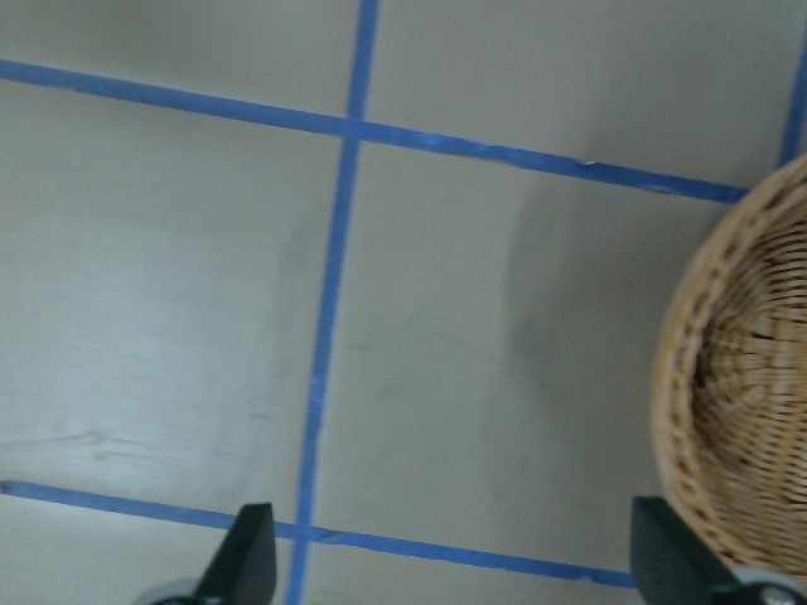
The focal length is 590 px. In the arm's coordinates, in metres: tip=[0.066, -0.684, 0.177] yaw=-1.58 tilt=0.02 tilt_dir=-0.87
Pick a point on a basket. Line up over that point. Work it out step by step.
Basket: pixel (729, 378)
Going straight down, the gripper lands at: (423, 372)
Offset right in the picture ≈ 0.175 m
Offset up in the picture ≈ -0.007 m
Picture right, in the arm's axes = (cos(yaw), sin(yaw)) = (cos(-1.58), sin(-1.58)) = (-0.009, -1.000)
Picture up, in the arm's axes = (-sin(yaw), cos(yaw)) = (1.000, -0.009)
Move = offset right * picture right + offset up * picture up = 0.175 * (-0.009, -1.000) + (-0.007) * (1.000, -0.009) = (-0.009, -0.175) m
New position = tip + move = (0.066, -0.684) + (-0.009, -0.175) = (0.057, -0.859) m
Length of the move = sqrt((-0.009)^2 + (-0.175)^2) = 0.175 m
Already lined up (within 0.02 m)? 0.175 >= 0.02, so no
